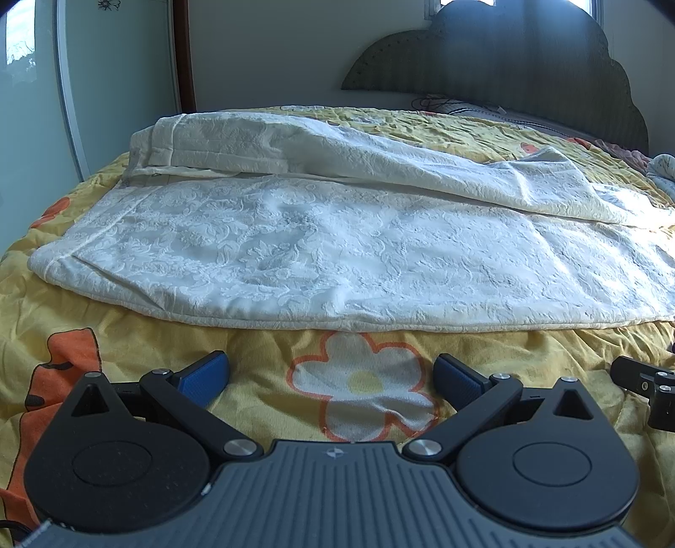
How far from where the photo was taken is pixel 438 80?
3.869ft

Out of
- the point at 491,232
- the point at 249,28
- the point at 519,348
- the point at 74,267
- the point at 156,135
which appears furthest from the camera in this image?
the point at 249,28

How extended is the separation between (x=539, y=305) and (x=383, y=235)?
4.78 inches

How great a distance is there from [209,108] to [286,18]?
0.59 meters

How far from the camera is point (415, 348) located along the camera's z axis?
0.502ft

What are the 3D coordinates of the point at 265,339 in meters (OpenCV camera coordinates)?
(-0.034, 0.028, 0.154)

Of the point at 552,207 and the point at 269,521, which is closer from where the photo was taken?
the point at 269,521

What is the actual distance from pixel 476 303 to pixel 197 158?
307 millimetres

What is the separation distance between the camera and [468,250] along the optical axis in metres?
0.21

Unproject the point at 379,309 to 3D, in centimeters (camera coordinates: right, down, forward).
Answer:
(2.4, 1.3, 16.1)

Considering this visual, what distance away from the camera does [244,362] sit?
14.4 centimetres

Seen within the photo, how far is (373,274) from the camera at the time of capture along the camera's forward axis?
19.5 centimetres

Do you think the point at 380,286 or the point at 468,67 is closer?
the point at 380,286

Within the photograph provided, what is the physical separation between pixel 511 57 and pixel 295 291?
1.66 meters

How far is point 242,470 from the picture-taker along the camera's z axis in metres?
0.05

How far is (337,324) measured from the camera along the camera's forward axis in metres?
0.16

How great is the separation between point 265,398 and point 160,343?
68mm

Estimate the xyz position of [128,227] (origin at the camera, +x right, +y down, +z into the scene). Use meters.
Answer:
(-0.176, -0.049, 0.228)

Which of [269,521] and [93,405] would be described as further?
[93,405]

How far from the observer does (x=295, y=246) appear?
20.5 cm

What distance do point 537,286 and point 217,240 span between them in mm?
228

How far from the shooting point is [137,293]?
0.16 m

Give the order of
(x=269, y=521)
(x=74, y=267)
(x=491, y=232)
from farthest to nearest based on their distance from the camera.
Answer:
1. (x=491, y=232)
2. (x=74, y=267)
3. (x=269, y=521)
